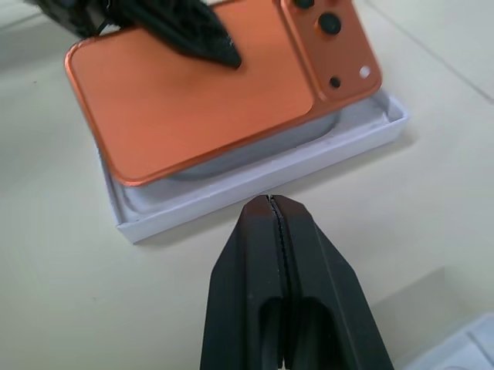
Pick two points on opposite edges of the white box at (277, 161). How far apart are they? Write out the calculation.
Real size ≈ 18.2 cm
Edge pixels: (110, 201), (400, 132)
Apparent size = √((400 - 110)² + (201 - 132)²) = 298 px
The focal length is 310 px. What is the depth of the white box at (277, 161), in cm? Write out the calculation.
Depth = focal length × real size / apparent size = 310 × 18.2 / 298 = 18.9 cm
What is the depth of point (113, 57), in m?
0.146
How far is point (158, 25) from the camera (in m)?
0.144
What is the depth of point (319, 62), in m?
0.169
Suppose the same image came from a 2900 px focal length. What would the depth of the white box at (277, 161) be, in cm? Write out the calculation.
Depth = focal length × real size / apparent size = 2900 × 18.2 / 298 = 177.1 cm
